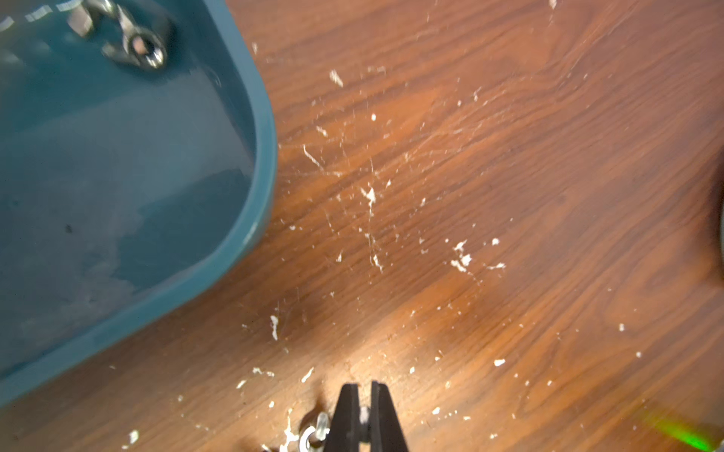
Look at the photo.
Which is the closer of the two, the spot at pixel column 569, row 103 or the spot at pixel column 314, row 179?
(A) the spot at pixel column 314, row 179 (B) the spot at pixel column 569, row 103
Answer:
(A)
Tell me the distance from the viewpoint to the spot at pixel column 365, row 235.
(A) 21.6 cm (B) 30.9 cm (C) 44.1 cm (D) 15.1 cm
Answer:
(D)
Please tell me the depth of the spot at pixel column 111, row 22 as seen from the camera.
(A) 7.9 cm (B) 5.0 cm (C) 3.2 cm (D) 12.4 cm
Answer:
(D)
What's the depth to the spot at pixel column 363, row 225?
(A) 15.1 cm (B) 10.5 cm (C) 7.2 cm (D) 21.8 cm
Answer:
(A)
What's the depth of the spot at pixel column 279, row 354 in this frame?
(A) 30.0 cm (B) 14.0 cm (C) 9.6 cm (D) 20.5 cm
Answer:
(B)
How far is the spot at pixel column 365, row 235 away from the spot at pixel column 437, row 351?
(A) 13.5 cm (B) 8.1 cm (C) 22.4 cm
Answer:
(B)
